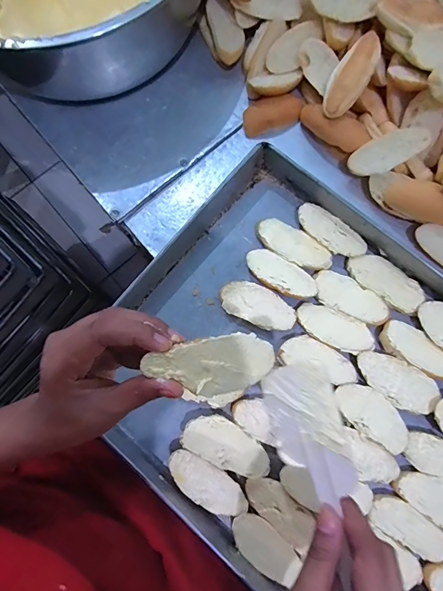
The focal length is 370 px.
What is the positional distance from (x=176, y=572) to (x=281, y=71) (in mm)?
585

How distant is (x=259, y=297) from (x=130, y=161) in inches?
9.58

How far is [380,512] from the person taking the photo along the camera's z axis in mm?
375

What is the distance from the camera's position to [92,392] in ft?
0.810

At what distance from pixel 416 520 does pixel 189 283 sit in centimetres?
35.0

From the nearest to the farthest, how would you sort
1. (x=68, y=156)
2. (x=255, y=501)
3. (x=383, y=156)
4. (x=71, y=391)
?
(x=71, y=391)
(x=255, y=501)
(x=383, y=156)
(x=68, y=156)

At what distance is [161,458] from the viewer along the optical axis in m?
0.411

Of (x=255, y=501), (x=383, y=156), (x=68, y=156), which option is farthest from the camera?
(x=68, y=156)

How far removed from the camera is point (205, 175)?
482mm

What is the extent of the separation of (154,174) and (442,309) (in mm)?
379

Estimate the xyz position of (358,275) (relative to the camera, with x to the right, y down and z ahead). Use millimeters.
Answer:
(160, -23, 429)

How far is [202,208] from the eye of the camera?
412mm

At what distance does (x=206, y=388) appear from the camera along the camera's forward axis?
246 millimetres

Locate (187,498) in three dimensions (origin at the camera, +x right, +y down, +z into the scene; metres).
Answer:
(-0.036, 0.209, 0.379)

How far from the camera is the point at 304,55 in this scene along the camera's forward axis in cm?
45.4

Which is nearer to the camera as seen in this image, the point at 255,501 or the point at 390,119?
the point at 255,501

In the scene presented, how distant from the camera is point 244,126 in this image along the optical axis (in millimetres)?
484

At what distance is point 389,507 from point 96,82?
1.924ft

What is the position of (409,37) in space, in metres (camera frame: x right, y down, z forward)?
(0.211, -0.289, 0.412)

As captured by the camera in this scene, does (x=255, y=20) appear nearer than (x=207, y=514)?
No

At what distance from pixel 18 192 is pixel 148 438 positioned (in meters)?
1.044

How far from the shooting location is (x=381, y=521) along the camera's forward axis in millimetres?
373

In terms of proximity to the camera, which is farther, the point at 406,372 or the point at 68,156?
the point at 68,156
